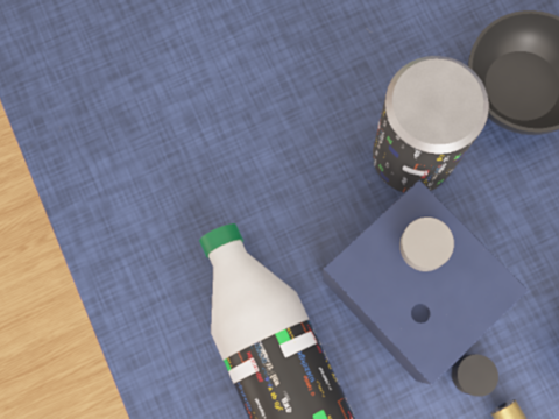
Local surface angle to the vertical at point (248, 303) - 65 deg
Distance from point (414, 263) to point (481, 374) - 114 millimeters
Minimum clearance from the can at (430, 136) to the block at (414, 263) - 8 millimeters
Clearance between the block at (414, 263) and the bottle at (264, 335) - 23 millimeters
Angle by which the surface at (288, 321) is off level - 37 deg
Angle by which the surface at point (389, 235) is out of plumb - 90 deg
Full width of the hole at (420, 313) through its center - 13 millimeters
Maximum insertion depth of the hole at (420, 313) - 7 millimeters
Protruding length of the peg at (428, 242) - 15 millimeters
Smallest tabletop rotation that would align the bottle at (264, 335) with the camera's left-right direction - 65 deg
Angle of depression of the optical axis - 78 deg
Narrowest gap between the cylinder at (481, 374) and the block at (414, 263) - 10 millimeters
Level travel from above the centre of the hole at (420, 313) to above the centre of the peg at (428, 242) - 45 millimeters
